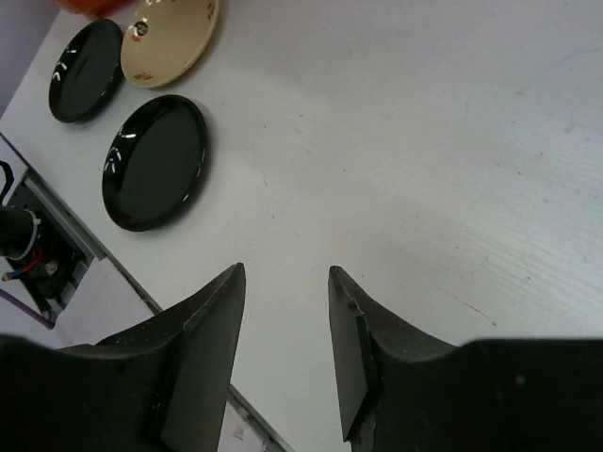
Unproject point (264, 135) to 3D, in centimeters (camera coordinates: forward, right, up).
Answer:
(34.2, -3.5, 8.9)

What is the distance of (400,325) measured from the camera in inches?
3.34

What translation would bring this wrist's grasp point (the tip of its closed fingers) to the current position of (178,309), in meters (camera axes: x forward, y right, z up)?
(-0.055, -0.025, -0.003)

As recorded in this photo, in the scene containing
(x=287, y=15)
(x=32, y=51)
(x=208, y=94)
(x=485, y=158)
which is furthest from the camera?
(x=32, y=51)

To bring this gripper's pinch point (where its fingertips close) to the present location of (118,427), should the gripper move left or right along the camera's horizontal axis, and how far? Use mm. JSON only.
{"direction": "left", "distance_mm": 20}

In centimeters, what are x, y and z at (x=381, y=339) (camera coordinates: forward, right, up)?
(7.4, 1.6, -2.2)

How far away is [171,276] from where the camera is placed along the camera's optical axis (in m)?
0.36

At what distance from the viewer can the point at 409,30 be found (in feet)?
0.97

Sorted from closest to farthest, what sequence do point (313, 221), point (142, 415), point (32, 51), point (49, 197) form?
point (142, 415), point (313, 221), point (49, 197), point (32, 51)

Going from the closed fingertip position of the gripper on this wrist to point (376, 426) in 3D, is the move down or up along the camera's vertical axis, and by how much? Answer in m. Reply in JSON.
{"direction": "down", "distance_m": 0.017}

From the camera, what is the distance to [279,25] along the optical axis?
0.36 m

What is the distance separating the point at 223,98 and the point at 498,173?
0.27 m

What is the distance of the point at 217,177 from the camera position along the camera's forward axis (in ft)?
1.17

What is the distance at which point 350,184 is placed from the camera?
0.29 metres

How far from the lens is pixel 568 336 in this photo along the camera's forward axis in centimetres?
20.6

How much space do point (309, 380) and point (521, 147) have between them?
21.7 centimetres

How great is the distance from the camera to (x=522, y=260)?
224 mm

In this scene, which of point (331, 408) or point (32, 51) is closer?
point (331, 408)

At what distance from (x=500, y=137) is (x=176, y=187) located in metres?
0.29

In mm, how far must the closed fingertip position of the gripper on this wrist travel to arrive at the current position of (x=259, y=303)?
163

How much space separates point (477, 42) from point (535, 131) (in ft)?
0.27

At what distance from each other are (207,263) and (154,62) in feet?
0.89

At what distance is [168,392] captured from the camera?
6.3cm

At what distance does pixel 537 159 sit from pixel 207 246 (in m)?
0.27

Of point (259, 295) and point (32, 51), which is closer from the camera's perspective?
point (259, 295)

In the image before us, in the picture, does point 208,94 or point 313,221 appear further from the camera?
point 208,94

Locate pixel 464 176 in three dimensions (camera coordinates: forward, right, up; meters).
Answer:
(0.251, 0.111, 0.038)
